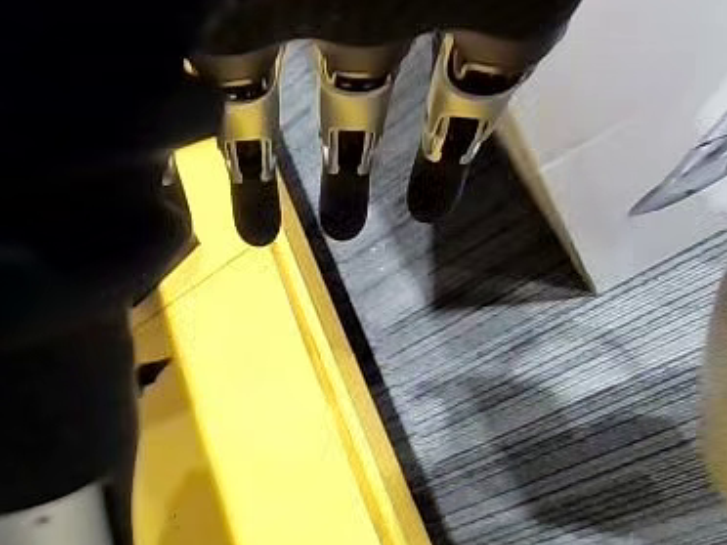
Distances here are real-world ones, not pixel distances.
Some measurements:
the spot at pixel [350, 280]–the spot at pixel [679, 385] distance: 13 inches.
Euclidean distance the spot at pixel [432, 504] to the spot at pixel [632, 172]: 16 inches.
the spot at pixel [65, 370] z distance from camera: 2 inches.
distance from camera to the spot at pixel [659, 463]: 21 inches.
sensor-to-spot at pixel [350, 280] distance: 26 inches.
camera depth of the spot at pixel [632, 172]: 13 inches.
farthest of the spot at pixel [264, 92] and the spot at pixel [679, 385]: The spot at pixel [679, 385].
